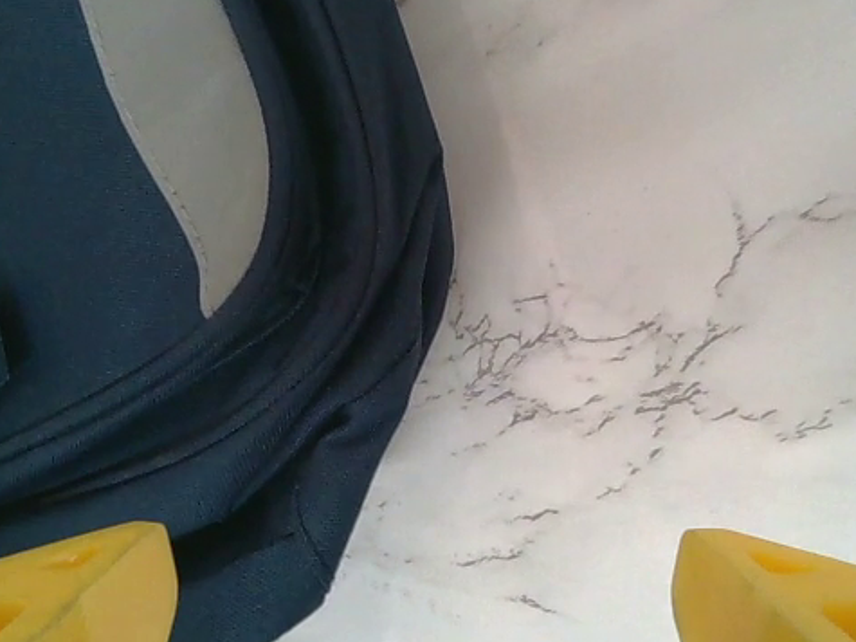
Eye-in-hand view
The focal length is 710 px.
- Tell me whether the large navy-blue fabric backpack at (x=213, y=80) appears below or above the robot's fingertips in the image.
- above
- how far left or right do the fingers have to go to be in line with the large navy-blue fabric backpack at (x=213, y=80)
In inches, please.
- left 1.8 inches
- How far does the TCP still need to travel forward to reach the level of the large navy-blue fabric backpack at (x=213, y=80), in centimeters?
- 8.1 centimeters
